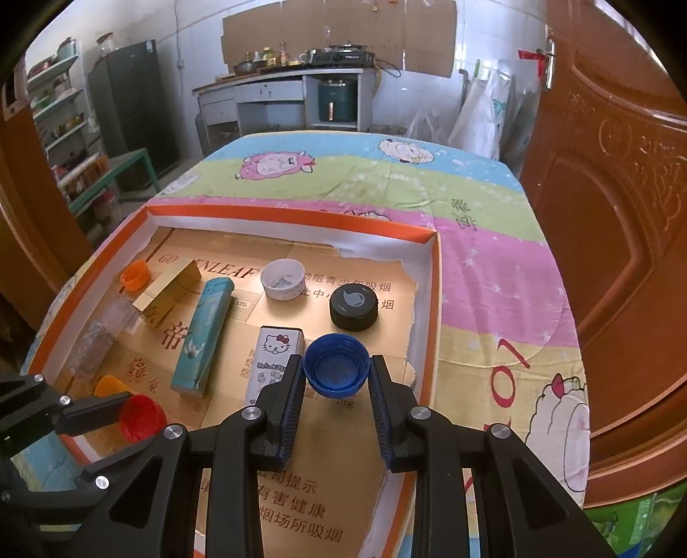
- The spot at pixel [450, 155] closer than 52 cm to the lens? Yes or no?
- yes
- Find the distance between the spot at pixel [450, 155] and the spot at pixel [251, 341].
- ~41.1 cm
- Depth-wise, the spot at pixel [490, 312] or the spot at pixel [349, 70]: which comes first?
- the spot at pixel [490, 312]
- What's the depth to the spot at pixel [251, 341]?
- ~15.6 cm
